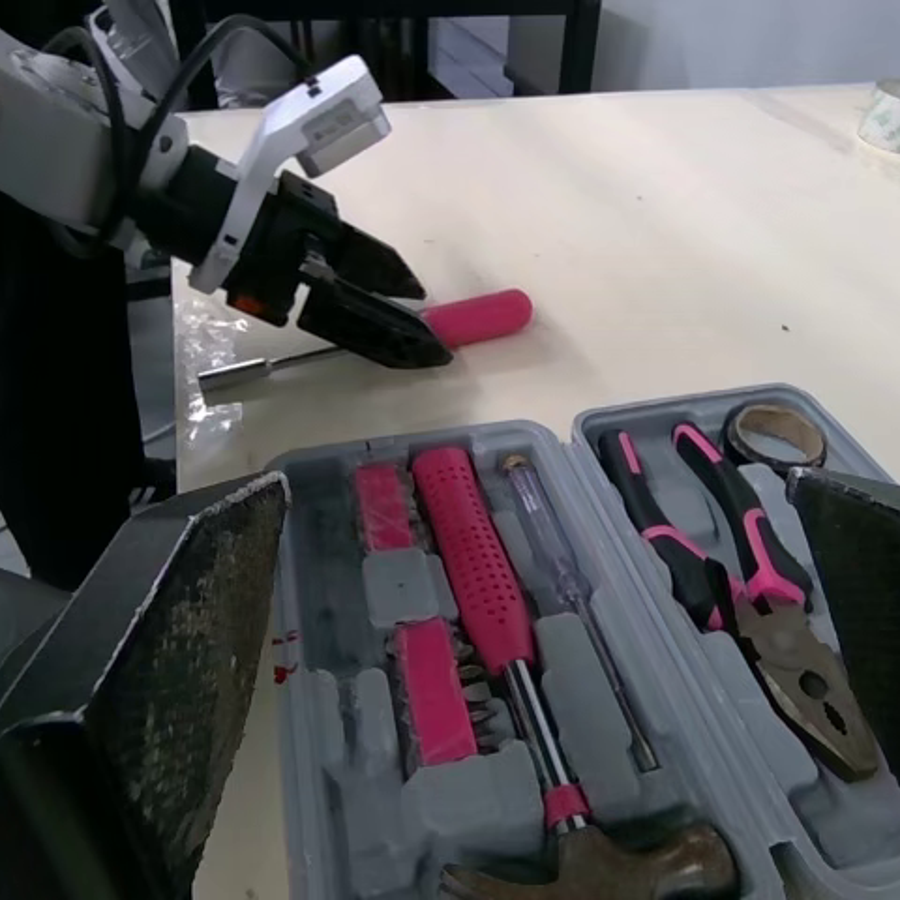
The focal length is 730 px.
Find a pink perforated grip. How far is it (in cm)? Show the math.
Pixel: (495, 619)
Edge pixels: (446, 568), (503, 549)
Apparent size = sqrt((503 - 446)**2 + (568 - 549)**2) = 60 px
Actual size ~ 2.1 cm
Depth = focal length * actual size / apparent size = 730 * 2.1 / 60 = 25.6 cm
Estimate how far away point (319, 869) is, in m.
0.18
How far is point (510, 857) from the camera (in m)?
0.19
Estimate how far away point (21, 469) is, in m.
0.82
